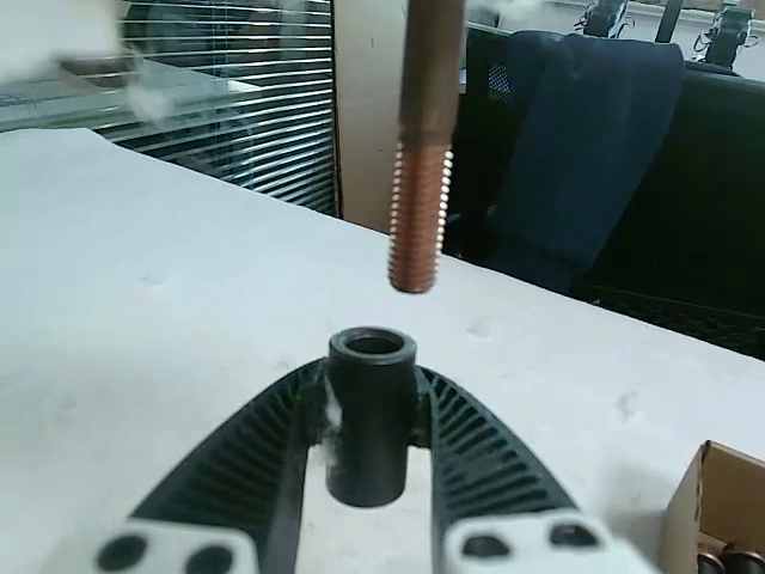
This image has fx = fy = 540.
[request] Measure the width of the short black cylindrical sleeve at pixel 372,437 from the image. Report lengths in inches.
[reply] I'd put it at 0.8 inches.
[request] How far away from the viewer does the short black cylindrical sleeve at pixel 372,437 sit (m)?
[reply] Somewhere near 0.121 meters.
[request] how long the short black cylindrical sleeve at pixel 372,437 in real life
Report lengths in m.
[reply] Best guess, 0.042 meters.
